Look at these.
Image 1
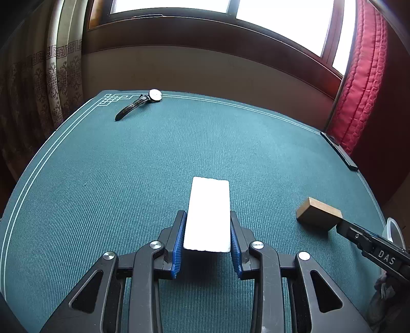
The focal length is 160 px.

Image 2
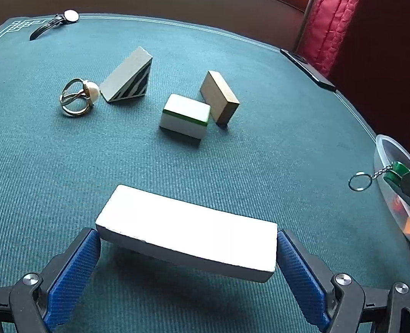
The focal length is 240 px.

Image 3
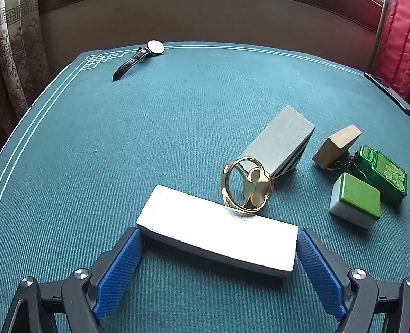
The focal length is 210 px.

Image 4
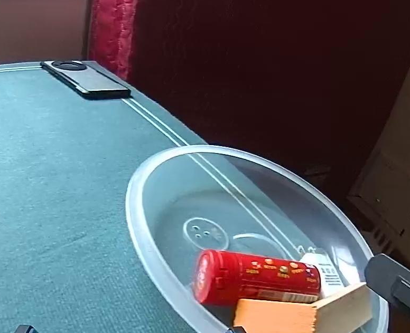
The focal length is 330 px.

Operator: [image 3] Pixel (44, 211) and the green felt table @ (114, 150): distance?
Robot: 0.078 meters.
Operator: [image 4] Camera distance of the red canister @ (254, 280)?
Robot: 0.191 meters.
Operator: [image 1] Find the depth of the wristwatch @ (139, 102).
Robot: 0.248 meters.
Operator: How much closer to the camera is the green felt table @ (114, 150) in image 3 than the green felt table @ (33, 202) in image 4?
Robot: 0.044 meters.
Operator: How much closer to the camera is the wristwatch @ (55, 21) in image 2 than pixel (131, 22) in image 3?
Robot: 0.171 meters.
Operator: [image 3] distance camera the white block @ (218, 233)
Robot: 0.108 meters.
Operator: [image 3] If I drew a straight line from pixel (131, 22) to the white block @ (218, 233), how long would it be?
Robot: 0.581 meters.
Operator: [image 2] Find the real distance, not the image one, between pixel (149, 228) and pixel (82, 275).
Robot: 0.039 meters.
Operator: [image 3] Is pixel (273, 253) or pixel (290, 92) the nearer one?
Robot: Pixel (273, 253).
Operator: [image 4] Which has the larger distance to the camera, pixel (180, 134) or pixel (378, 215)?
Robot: Pixel (378, 215).
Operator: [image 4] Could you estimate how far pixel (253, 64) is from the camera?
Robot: 0.694 meters.
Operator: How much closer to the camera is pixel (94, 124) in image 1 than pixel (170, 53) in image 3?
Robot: 0.110 meters.
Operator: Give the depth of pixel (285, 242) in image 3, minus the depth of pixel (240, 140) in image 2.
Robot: -0.119 meters.
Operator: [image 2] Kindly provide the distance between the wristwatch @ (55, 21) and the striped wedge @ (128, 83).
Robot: 0.256 meters.
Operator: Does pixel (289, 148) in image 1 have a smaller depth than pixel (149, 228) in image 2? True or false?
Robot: False.
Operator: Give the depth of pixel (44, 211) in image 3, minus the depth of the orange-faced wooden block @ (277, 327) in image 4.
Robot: -0.029 meters.
